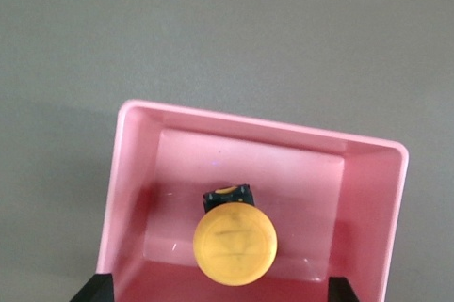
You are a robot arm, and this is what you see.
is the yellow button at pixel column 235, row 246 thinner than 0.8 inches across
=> Nope.
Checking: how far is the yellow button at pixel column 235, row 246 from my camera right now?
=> 6.5 inches.
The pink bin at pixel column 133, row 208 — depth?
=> 8.0 inches.
